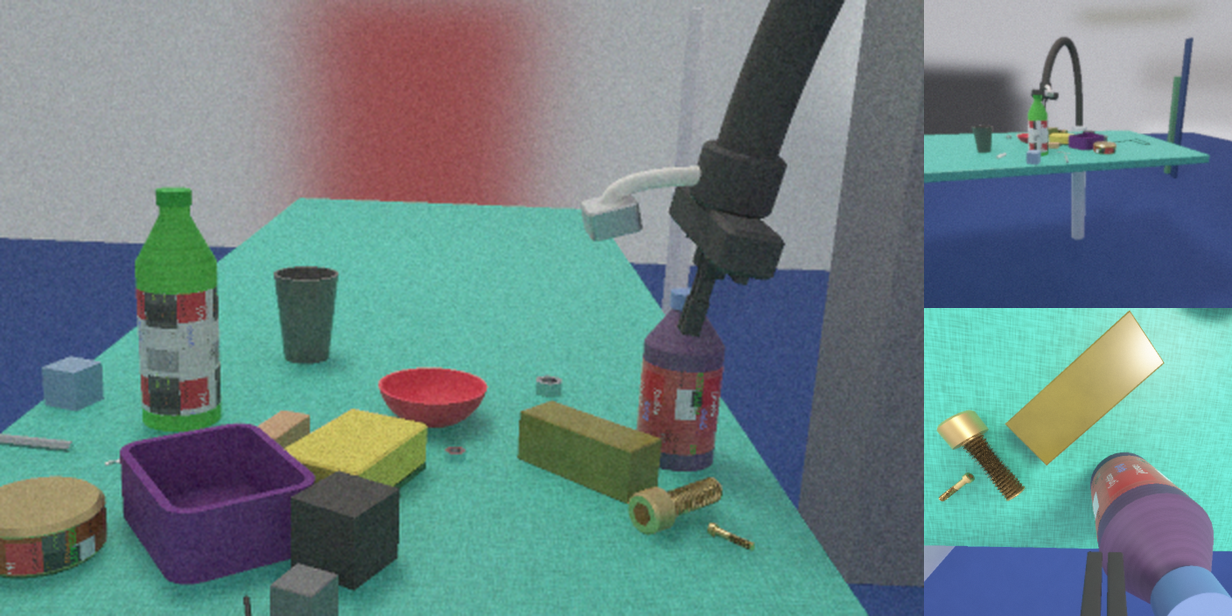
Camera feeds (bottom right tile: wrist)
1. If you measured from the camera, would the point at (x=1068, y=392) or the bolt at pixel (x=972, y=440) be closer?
The point at (x=1068, y=392) is in front.
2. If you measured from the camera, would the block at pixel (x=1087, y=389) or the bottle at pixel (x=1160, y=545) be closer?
The bottle is in front.
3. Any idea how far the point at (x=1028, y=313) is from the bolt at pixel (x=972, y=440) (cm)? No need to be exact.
approx 11 cm
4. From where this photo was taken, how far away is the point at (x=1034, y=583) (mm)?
Looks like 1149 mm.
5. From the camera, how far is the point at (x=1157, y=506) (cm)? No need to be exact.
Looks like 10 cm.
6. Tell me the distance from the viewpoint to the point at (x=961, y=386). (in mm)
Maybe 193 mm.
